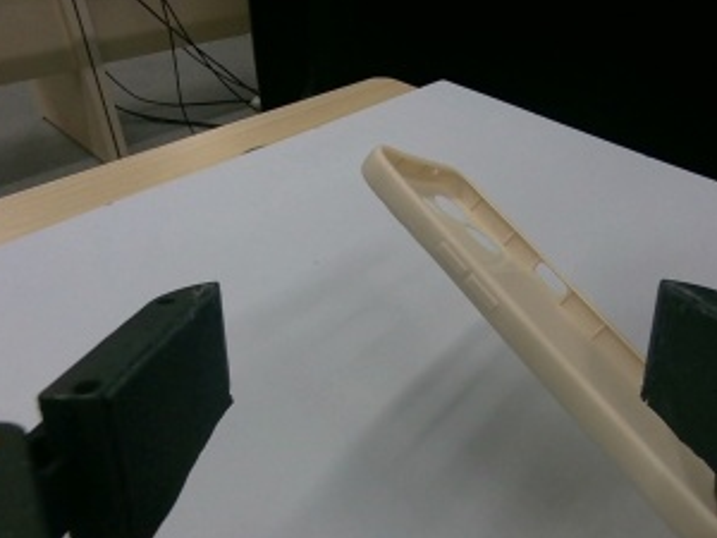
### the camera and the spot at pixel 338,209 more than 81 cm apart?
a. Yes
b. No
b

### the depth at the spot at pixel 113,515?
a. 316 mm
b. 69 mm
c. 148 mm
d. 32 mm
b

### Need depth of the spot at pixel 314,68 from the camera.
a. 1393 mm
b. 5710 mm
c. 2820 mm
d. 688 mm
a

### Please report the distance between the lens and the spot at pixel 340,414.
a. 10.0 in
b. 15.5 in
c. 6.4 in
a

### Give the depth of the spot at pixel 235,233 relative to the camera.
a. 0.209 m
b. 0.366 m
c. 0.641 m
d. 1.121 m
b

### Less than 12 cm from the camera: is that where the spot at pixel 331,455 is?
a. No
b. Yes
a

